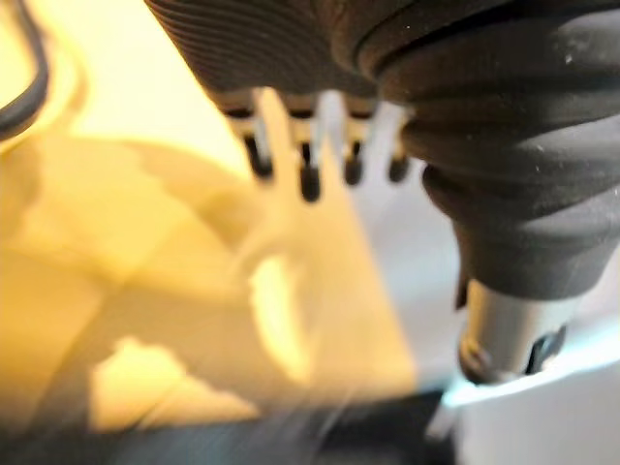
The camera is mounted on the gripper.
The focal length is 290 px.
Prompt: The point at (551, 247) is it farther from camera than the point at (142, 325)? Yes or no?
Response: No.

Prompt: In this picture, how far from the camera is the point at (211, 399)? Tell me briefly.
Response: The point at (211, 399) appears at a camera distance of 21.1 cm.

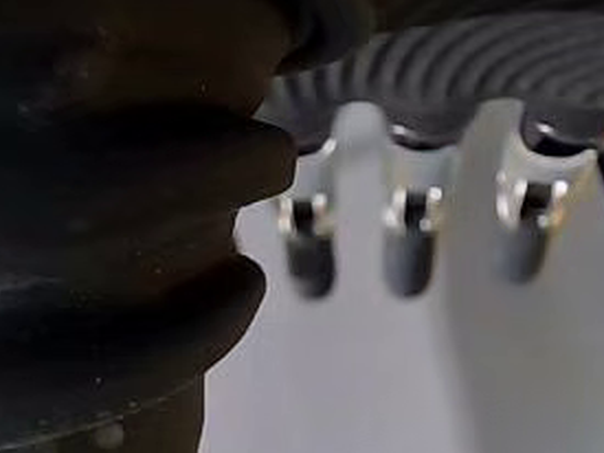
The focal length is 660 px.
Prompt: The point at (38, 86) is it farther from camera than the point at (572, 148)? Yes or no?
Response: No.

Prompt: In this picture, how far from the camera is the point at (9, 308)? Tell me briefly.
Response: The point at (9, 308) appears at a camera distance of 5.7 cm.

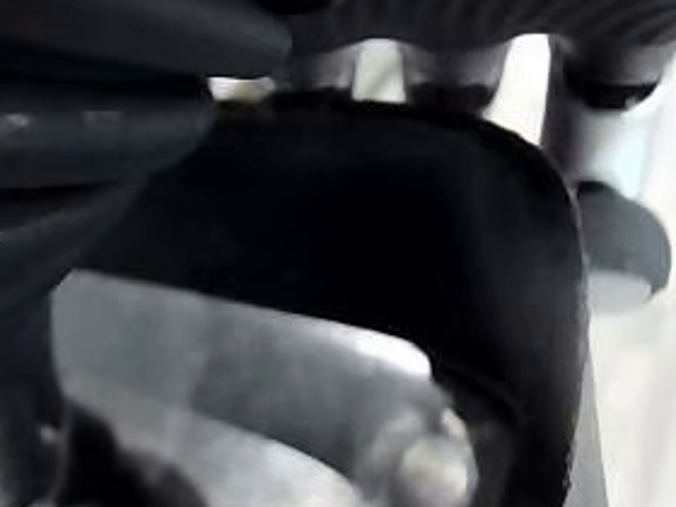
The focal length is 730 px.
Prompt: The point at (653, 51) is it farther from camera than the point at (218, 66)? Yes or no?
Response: Yes.

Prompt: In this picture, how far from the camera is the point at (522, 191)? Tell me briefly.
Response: The point at (522, 191) appears at a camera distance of 10.8 cm.

